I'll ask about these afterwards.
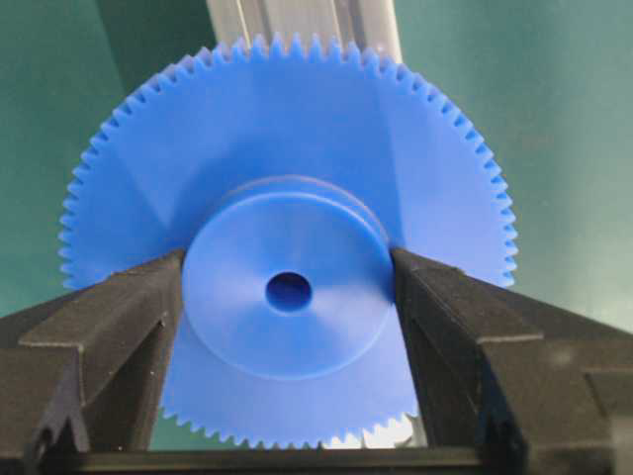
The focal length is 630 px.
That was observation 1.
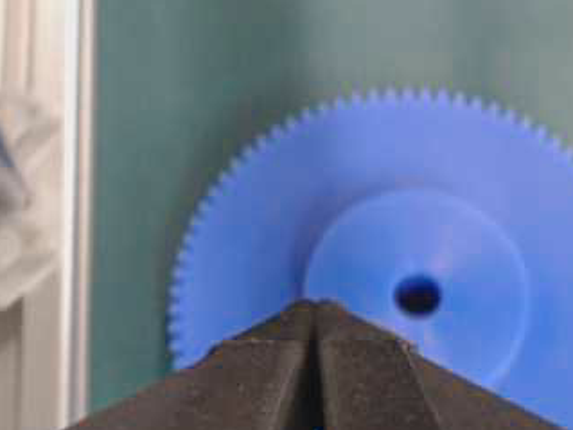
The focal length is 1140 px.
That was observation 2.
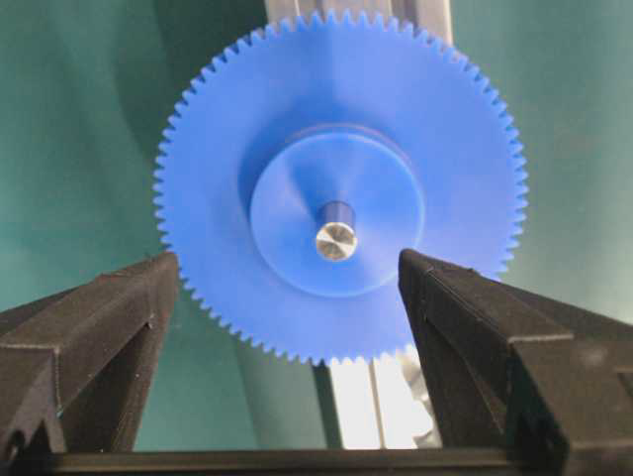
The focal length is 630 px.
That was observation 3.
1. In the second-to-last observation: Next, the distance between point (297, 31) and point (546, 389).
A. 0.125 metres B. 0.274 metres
A
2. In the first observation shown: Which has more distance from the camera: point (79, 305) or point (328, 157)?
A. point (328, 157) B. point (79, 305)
A
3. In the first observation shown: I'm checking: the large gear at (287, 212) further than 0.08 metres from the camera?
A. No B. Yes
B
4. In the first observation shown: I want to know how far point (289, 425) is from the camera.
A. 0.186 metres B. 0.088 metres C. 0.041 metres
A
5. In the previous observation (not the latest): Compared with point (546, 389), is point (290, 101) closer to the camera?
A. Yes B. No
B
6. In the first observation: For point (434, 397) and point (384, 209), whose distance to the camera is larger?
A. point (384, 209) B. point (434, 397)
A
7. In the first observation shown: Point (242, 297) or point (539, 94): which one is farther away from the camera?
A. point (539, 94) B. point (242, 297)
A
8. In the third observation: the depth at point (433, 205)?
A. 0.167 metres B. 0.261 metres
A
